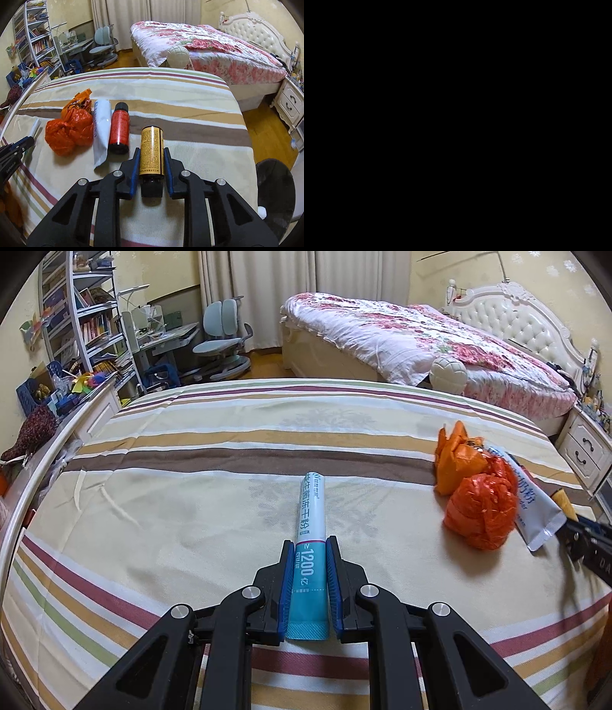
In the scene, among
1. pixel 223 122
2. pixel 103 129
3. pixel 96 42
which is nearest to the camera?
pixel 103 129

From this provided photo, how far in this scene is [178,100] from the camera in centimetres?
18.7

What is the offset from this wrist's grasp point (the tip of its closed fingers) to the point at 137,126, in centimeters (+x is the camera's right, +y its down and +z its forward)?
(-2.2, -3.1, 2.7)

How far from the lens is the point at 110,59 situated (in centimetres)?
195.0

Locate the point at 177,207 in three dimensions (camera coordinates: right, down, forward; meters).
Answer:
(0.025, 0.083, 0.090)

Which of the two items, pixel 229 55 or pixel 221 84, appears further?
pixel 229 55

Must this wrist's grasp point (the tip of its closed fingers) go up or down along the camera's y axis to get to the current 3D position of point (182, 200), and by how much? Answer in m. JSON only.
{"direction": "down", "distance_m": 0.040}

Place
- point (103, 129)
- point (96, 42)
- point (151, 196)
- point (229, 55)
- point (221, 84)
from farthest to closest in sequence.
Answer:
1. point (96, 42)
2. point (229, 55)
3. point (221, 84)
4. point (103, 129)
5. point (151, 196)

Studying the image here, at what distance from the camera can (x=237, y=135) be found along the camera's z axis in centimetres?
13.7

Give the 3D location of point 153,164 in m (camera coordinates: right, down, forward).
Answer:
(0.001, 0.036, 0.096)

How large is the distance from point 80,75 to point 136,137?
1.031 feet

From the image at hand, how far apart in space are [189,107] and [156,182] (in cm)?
12.4

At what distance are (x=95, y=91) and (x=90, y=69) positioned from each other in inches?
87.32

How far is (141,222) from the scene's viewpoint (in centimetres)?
8.1

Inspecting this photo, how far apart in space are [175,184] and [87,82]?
0.302m

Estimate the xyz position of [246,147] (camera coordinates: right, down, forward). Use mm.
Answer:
(132, 35, 123)

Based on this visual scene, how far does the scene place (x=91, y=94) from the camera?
217mm

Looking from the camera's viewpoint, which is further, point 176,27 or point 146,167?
point 176,27

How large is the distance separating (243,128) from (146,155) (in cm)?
15.6

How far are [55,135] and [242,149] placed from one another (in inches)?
9.54

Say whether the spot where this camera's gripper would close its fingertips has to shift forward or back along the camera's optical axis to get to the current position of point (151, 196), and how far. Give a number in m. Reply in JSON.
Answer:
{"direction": "back", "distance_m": 0.042}

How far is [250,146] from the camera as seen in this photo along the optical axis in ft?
0.403

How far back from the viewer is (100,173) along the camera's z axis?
0.116 metres

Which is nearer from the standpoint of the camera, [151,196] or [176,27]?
[151,196]

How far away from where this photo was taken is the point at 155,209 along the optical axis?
3.57 inches

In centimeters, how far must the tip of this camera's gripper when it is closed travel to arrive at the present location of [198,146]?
5.5

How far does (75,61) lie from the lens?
143.6cm
